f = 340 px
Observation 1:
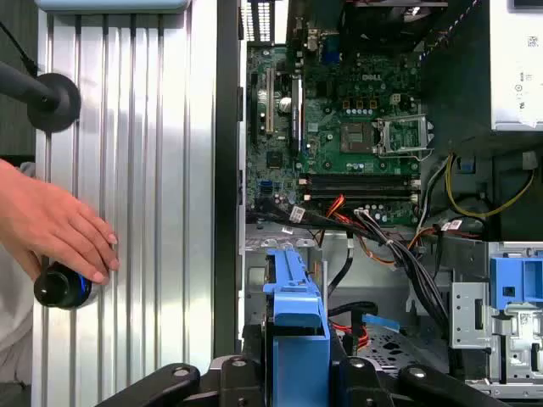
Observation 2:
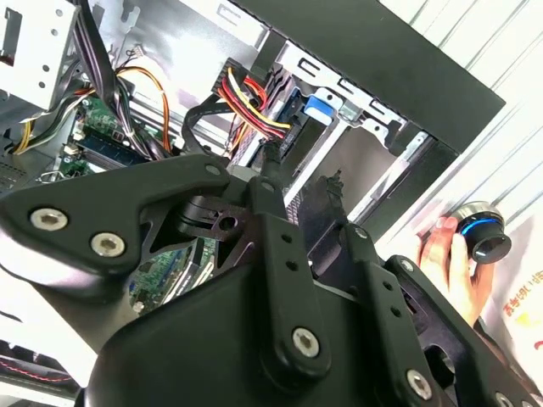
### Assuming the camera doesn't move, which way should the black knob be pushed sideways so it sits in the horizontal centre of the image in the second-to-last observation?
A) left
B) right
B

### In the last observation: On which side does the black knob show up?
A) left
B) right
B

